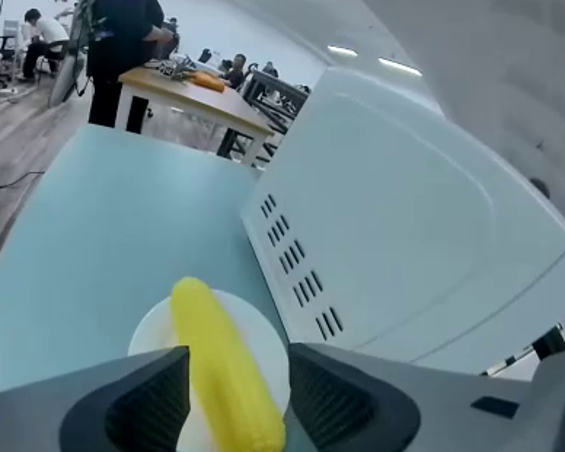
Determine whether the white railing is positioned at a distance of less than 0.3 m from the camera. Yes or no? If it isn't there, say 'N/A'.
N/A
